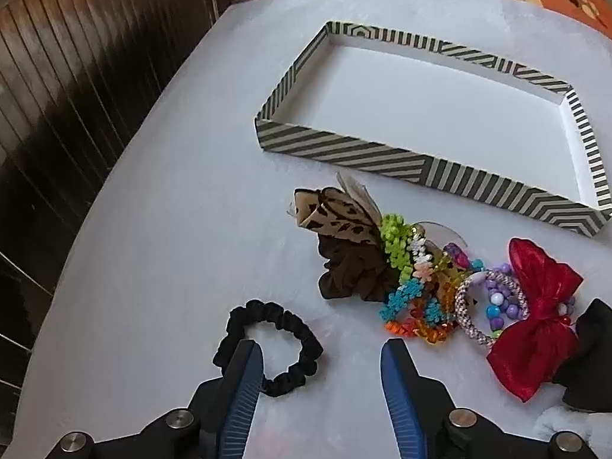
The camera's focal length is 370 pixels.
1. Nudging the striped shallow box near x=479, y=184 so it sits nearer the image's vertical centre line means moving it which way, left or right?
left
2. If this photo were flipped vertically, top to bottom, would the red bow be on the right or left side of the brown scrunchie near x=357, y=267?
right
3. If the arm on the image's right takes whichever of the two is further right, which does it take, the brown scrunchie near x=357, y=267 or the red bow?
the red bow
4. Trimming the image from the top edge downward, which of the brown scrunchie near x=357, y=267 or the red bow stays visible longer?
the red bow
